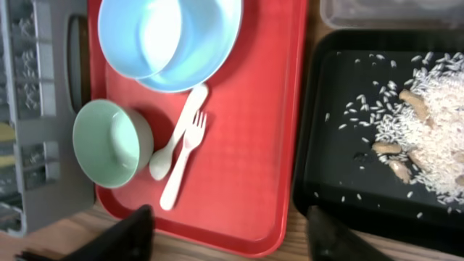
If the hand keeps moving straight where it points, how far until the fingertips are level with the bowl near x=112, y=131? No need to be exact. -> 10 in.
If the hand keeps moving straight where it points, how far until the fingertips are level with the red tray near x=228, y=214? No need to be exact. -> 7 in.
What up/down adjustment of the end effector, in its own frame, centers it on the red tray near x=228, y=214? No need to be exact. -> 6 in down.
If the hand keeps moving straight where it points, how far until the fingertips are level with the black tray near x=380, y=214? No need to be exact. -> 5 in.
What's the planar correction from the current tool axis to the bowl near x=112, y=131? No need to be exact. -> 7 in left and 3 in down.
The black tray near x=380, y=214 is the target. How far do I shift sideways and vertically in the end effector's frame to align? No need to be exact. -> 6 in right and 5 in down.
